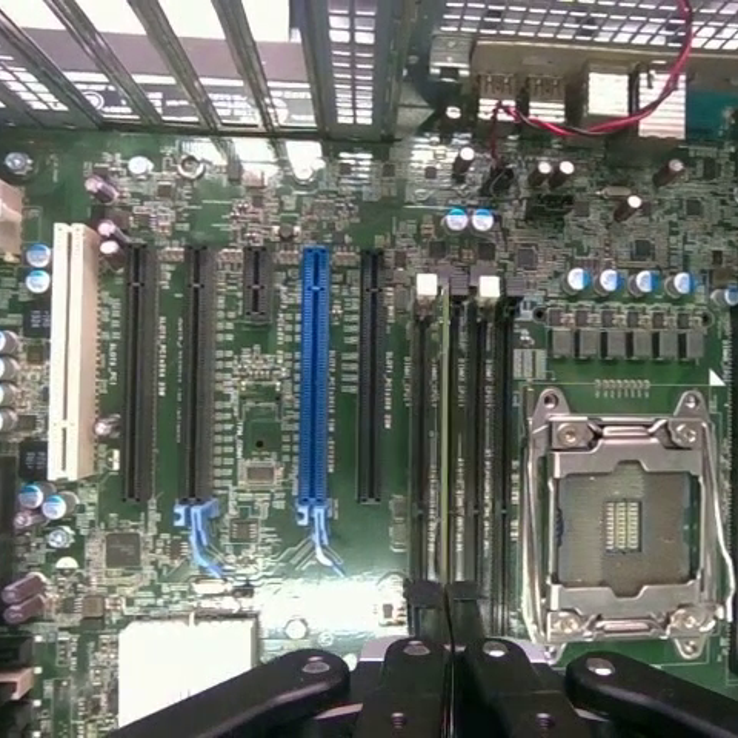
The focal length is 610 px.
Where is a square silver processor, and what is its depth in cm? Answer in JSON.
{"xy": [624, 554], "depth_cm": 22.9}
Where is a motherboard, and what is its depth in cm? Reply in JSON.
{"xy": [308, 377], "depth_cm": 21.9}
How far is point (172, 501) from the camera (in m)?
0.22
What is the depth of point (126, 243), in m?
0.21
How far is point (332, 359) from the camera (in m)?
0.22
